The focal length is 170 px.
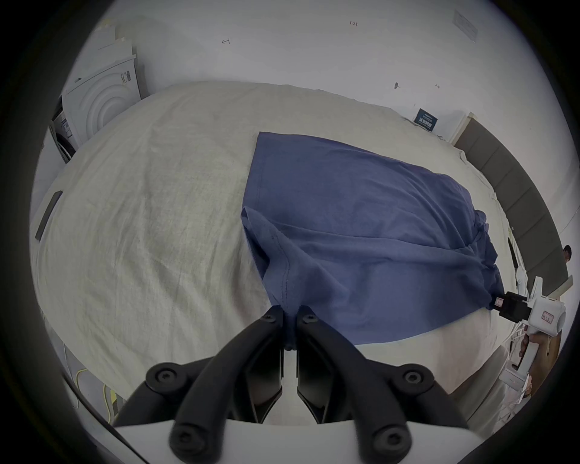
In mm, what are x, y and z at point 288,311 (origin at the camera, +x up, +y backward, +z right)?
(-52, -105, -1)

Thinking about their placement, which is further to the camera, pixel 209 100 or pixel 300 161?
pixel 209 100

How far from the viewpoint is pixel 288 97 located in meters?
0.493

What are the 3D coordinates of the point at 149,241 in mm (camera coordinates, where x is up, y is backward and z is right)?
(-12, -168, -179)

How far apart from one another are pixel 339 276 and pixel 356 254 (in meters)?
0.036

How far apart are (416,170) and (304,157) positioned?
0.945 feet

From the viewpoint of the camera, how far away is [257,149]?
27.7 centimetres

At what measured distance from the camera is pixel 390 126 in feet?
1.701

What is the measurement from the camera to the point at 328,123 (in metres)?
0.391

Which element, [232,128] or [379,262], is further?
[232,128]

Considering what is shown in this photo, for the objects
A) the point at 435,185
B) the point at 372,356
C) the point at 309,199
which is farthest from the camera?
the point at 435,185

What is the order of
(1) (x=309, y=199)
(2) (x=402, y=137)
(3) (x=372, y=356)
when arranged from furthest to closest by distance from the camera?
(2) (x=402, y=137) → (1) (x=309, y=199) → (3) (x=372, y=356)

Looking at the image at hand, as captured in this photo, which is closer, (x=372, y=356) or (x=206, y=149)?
(x=372, y=356)

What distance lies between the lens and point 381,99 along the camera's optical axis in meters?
0.723

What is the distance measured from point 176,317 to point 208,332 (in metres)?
0.038

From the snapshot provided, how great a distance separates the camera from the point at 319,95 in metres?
0.598

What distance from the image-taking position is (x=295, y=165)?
26.7 centimetres

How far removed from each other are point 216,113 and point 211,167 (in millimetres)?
252

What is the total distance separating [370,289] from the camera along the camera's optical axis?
0.586ft

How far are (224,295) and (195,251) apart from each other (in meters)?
0.062

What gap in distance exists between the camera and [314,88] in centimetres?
72.7

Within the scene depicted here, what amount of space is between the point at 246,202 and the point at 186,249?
0.316ft

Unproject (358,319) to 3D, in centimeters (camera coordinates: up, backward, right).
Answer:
(-9.4, -16.2, 7.4)
